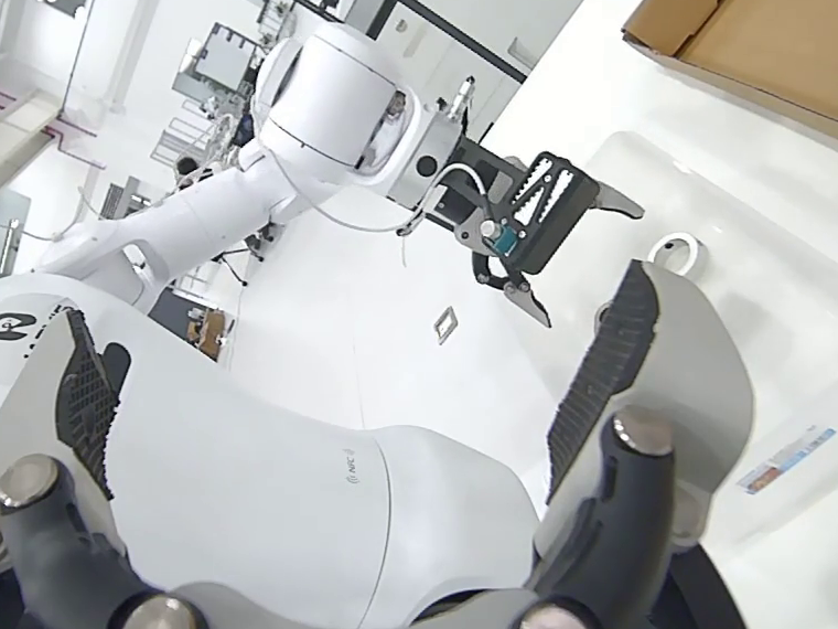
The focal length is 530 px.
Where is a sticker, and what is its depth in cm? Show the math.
Position in the image: (799, 448)
Edge pixels: (745, 489), (828, 427)
Size in pixels = √((828 - 745)² + (489 - 427)²) = 104 px
Physical size ≈ 6.8 cm
Distance = focal length · physical size / size in pixels = 530 · 6.8 / 104 = 34.7 cm
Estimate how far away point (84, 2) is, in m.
4.869
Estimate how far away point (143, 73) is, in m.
5.178
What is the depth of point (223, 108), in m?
4.595
